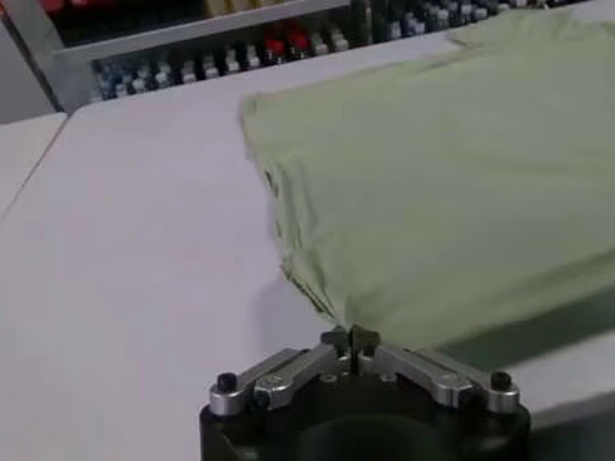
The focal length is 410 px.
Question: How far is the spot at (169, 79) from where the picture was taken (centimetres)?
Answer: 133.0 cm

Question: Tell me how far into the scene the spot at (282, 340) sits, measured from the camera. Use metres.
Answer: 0.288 m

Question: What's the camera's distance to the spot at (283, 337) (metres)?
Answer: 0.289 m

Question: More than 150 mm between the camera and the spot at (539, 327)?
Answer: yes

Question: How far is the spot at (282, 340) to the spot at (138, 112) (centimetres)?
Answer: 46.6 cm

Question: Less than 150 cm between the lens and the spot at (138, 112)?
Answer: yes

